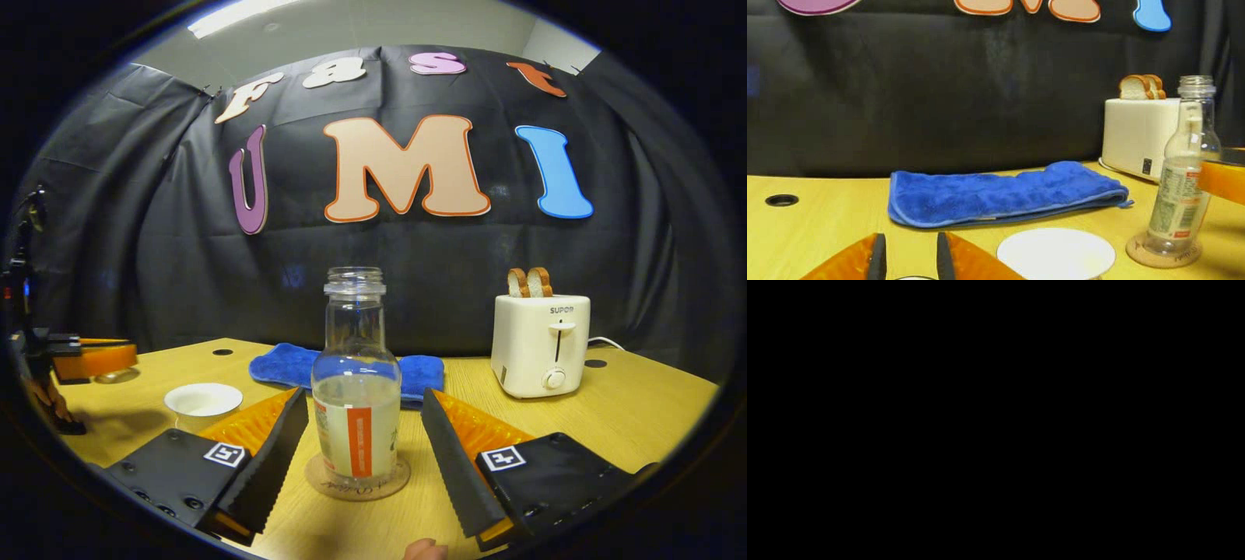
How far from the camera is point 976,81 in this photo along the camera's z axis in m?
0.55

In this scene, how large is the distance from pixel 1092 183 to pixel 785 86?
1.744 feet

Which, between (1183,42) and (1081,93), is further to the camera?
(1183,42)

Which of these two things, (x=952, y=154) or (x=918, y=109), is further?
(x=952, y=154)

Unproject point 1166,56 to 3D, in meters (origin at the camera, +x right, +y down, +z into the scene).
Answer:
(0.447, -0.214, 0.682)

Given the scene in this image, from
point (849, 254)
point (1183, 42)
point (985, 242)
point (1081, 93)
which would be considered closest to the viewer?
point (849, 254)

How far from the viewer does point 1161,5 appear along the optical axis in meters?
0.65

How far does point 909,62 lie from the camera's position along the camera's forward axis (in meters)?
0.50

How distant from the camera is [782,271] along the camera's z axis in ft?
0.68

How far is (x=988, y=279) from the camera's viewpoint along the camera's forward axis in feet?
0.37

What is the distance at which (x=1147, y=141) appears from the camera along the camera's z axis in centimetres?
51.1

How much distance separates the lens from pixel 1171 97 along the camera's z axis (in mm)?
712

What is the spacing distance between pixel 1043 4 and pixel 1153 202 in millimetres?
434

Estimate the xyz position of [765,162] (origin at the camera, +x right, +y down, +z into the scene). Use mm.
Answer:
(-423, 63, 471)

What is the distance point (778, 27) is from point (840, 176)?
337mm

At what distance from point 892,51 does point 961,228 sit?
33.8cm

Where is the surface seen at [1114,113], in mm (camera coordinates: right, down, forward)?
(248, -54, 615)

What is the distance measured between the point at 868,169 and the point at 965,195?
260mm

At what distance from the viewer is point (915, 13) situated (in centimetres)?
46.7

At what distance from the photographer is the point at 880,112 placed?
515 millimetres

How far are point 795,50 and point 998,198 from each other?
433 mm

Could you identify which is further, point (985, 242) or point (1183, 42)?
point (1183, 42)

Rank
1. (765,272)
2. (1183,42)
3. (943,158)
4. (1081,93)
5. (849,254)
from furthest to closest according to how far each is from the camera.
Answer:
1. (1183,42)
2. (1081,93)
3. (943,158)
4. (765,272)
5. (849,254)
